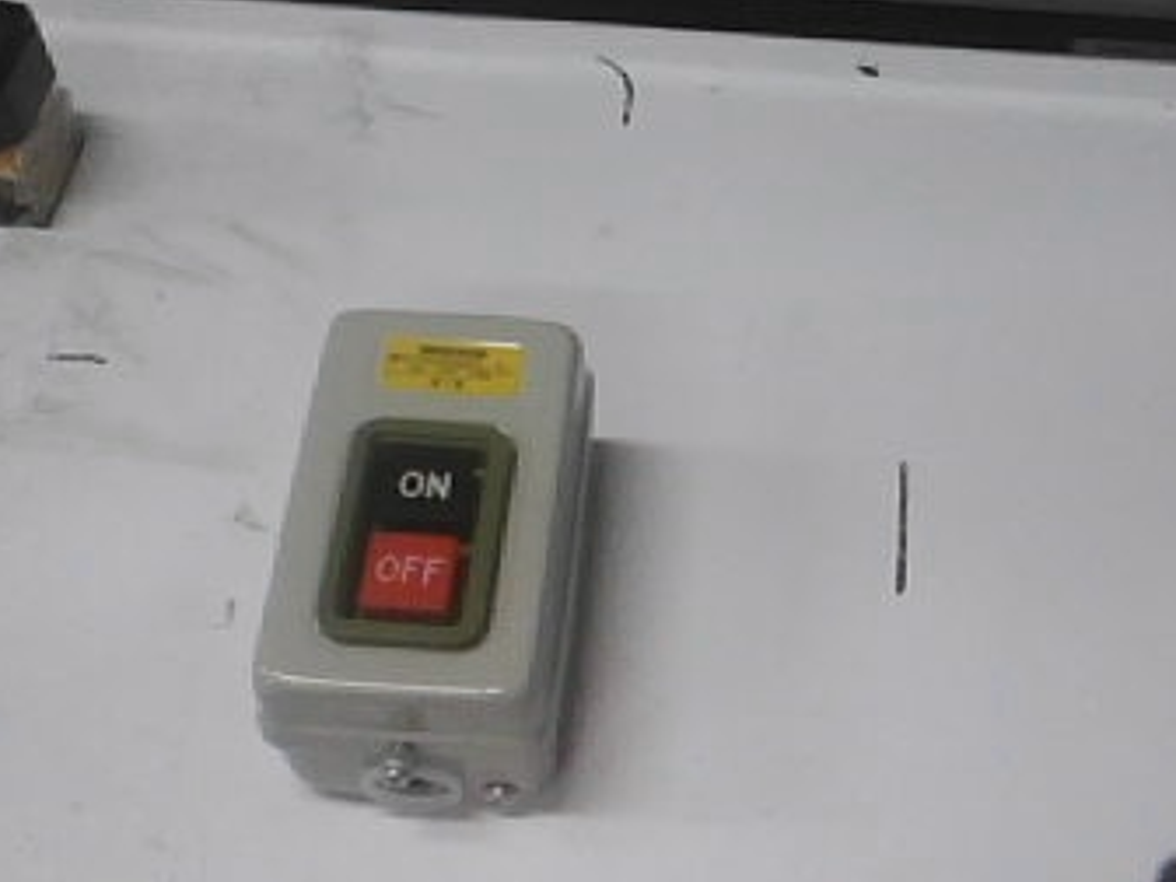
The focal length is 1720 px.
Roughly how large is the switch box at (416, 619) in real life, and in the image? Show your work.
Real size: about 10.6 cm
Opposite edges: (397, 810), (447, 316)
Size in pixels = sqrt((447 - 397)^2 + (810 - 316)^2) = 497 px
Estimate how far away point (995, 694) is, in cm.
38.8
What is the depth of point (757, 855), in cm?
36.6
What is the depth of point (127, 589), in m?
0.394
